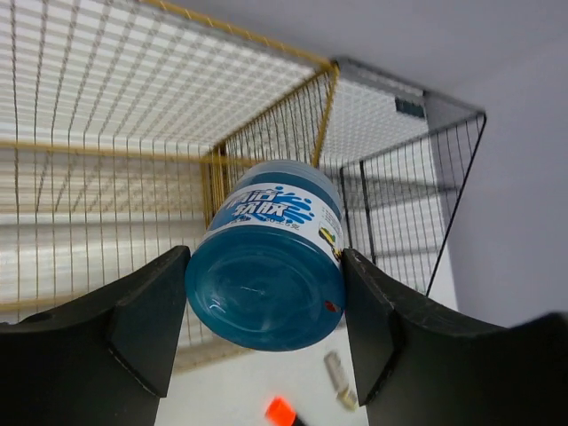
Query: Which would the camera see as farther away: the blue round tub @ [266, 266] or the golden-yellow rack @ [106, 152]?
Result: golden-yellow rack
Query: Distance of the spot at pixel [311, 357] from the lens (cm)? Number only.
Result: 49.6
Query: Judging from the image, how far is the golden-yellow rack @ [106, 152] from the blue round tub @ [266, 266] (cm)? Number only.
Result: 31.9
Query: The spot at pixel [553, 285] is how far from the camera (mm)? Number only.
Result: 657
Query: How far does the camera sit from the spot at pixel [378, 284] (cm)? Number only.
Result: 9.9
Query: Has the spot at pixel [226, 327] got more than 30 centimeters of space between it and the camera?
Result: No
